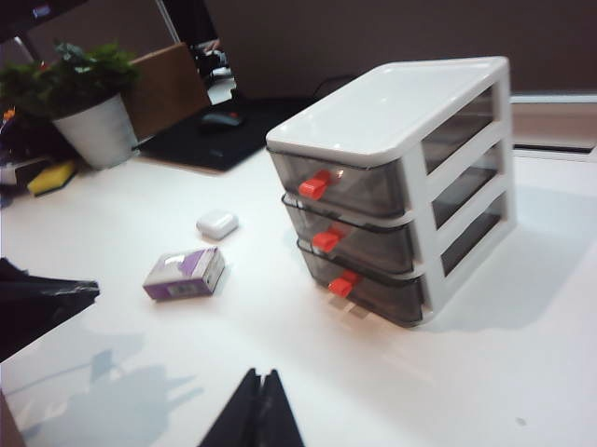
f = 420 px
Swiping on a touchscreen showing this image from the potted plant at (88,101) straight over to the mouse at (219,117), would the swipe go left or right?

Right.

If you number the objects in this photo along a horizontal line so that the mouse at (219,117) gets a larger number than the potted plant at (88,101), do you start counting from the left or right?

Left.

